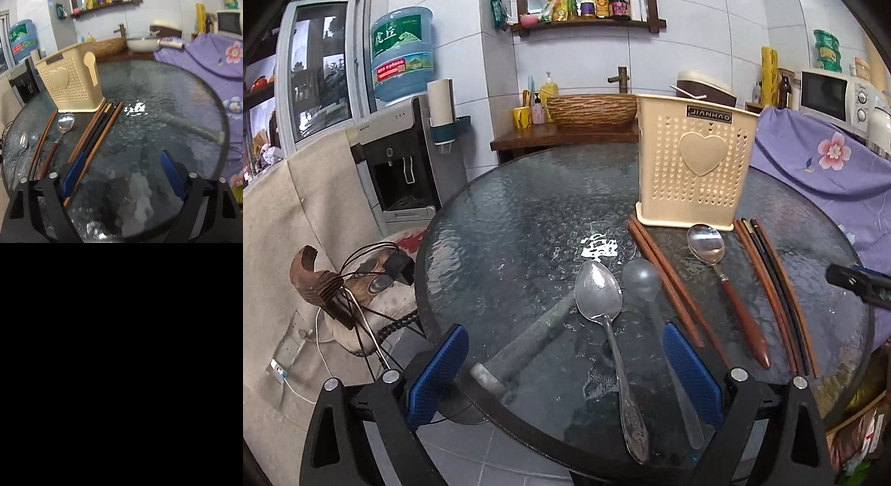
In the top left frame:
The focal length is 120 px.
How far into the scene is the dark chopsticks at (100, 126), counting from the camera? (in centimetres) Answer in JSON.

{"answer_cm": 22.9}

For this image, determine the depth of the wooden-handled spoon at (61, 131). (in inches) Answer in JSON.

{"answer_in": 9.3}

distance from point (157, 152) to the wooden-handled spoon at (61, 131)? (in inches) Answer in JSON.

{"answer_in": 8.1}

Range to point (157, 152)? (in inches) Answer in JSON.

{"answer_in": 6.7}

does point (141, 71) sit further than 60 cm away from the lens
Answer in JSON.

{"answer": false}

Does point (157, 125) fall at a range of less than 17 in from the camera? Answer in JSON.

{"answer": true}

